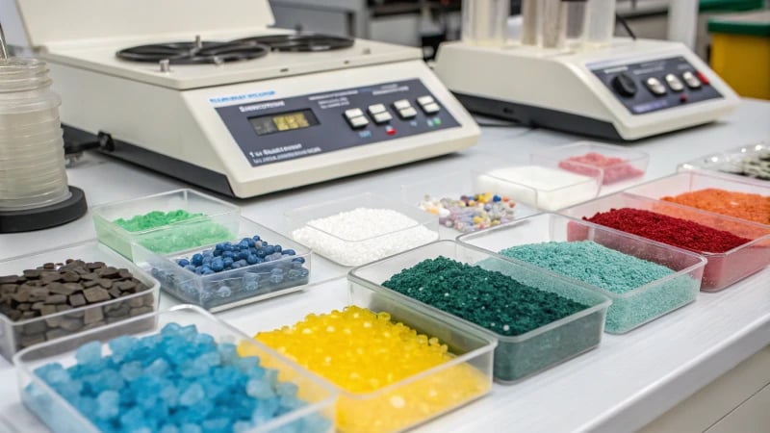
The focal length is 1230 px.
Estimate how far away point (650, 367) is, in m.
0.81
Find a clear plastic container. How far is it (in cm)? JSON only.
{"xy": [508, 346], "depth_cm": 78.3}
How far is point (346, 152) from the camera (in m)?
1.13
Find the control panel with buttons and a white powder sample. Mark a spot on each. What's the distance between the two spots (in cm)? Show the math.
Control panel with buttons: pixel (333, 119), depth ≈ 114.3 cm
White powder sample: pixel (363, 235), depth ≈ 97.6 cm
Gap across the image ≈ 10.9 cm
Depth gap = 114.3 − 97.6 = 16.7 cm
Straight-line distance = √(gap across the image² + depth gap²) = √(10.9² + 16.7²) = 19.9 cm
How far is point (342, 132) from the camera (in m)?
1.14
